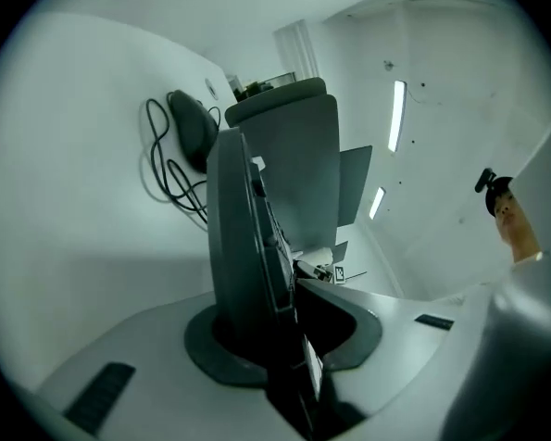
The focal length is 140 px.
**Question:** nearer the camera? the surface at (369, 156) or the surface at (373, 180)
Reply in plain English.
**Answer:** Of the surface at (369, 156) and the surface at (373, 180), the one in front from the camera's view is the surface at (369, 156).

**Question:** The surface at (369, 156) and the surface at (173, 275): distance? Reply in plain English.
**Answer:** Measured in 3D, the distance from the surface at (369, 156) to the surface at (173, 275) is 67.0 centimetres.

**Question:** Which is farther from the spot the photo was taken from, the surface at (369, 287) or the surface at (329, 290)? Reply in plain English.
**Answer:** Comparing the surface at (329, 290) and the surface at (369, 287), the more distant object is the surface at (369, 287).

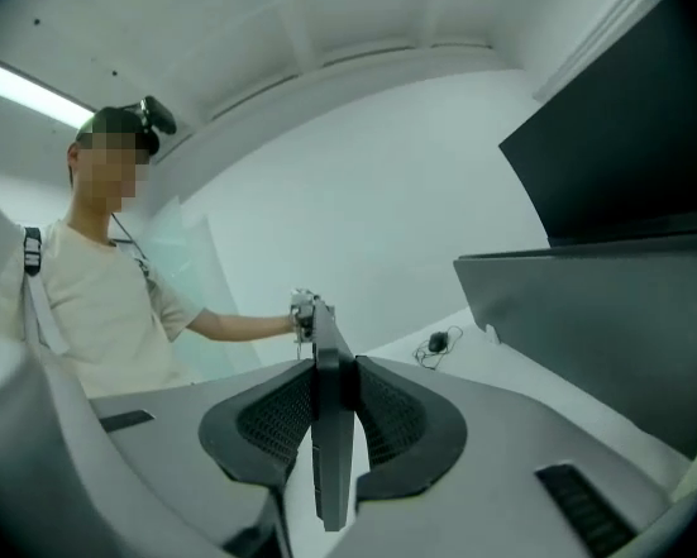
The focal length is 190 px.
**Question:** nearer the camera? the surface at (329, 105) or the surface at (493, 151)
Reply in plain English.
**Answer:** Of the surface at (329, 105) and the surface at (493, 151), the one in front from the camera's view is the surface at (493, 151).

**Question:** The surface at (329, 105) and the surface at (507, 209): distance? Reply in plain English.
**Answer:** Measured in 3D, the distance from the surface at (329, 105) to the surface at (507, 209) is 193.8 centimetres.

